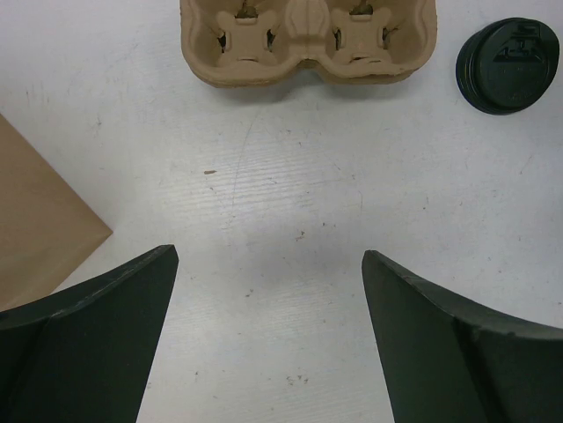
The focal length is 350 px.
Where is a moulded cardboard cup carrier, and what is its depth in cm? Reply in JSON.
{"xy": [239, 43], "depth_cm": 32.8}
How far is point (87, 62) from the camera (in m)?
0.350
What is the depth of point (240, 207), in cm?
35.5
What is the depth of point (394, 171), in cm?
35.5
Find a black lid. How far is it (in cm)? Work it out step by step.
Pixel: (507, 63)
Edge pixels: (508, 19), (508, 113)
Size in pixels = 113 - 19 = 94 px
True size ~ 8.6 cm
Distance = focal length * true size / size in pixels = 350 * 8.6 / 94 = 32.0 cm
